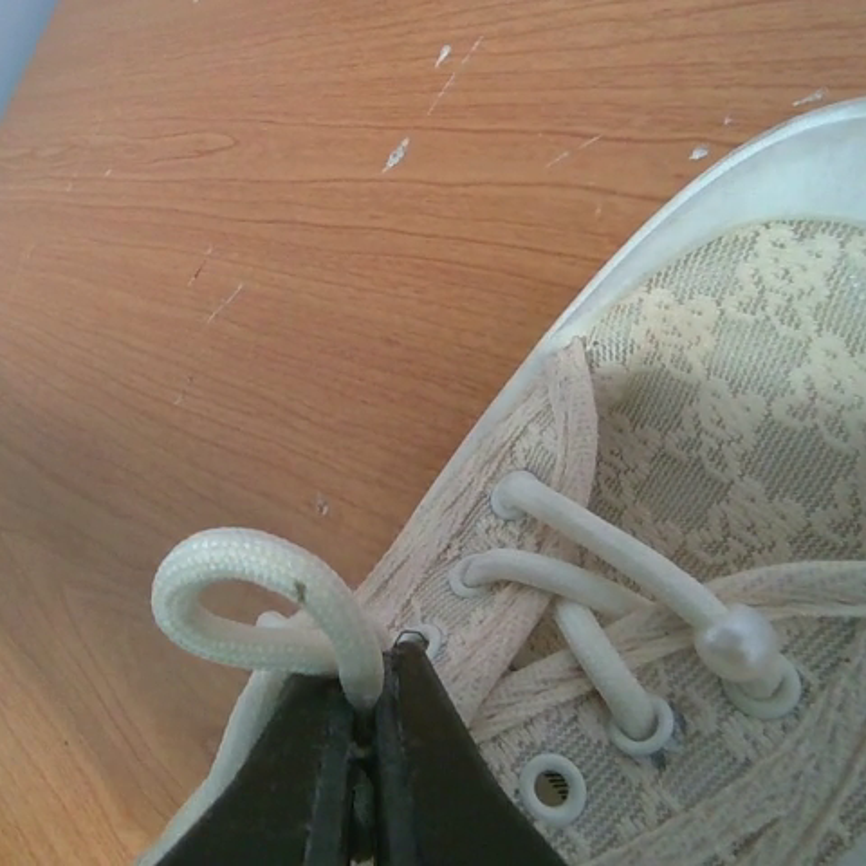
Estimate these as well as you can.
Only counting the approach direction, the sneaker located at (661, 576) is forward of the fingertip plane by 0.5 in.
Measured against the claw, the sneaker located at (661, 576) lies right.
